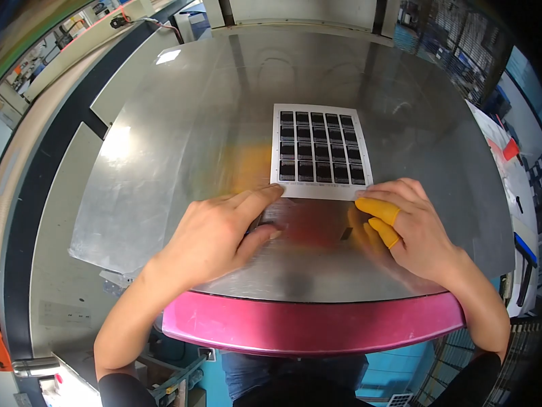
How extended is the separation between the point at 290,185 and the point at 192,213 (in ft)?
0.441

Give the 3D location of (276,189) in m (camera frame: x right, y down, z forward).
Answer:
(0.006, -0.016, 0.234)

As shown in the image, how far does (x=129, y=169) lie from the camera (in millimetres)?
308

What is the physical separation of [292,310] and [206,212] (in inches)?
5.87

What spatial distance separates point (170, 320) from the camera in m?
0.214

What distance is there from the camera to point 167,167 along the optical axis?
302 millimetres

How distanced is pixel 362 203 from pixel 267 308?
16.9 centimetres

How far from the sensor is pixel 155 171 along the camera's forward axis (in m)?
0.301

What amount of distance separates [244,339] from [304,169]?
0.775 ft

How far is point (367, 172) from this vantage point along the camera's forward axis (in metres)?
0.281

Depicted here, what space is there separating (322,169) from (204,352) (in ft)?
3.658

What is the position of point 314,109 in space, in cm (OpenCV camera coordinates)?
(8.0, -16.4, 33.3)

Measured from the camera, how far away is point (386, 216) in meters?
0.206

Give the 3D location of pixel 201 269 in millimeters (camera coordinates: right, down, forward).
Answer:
(-69, 66, 192)

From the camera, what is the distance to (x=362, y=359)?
40.0 cm

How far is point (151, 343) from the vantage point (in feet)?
2.908

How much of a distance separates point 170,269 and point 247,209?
0.333ft

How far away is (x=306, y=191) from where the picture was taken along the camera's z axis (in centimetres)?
27.4
